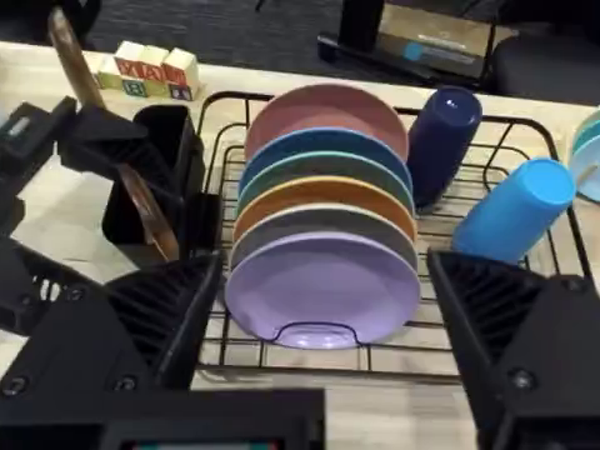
The camera is separated from the caddy @ (164, 175) by 392 millimetres.
The camera is separated from the surface at (496, 73) by 1348 millimetres.
The depth of the surface at (254, 363) is 469 millimetres.
The surface at (433, 105) sits 438 millimetres from the camera.
Along the depth axis, the surface at (549, 66) lies beyond the surface at (380, 151) by 916 millimetres.
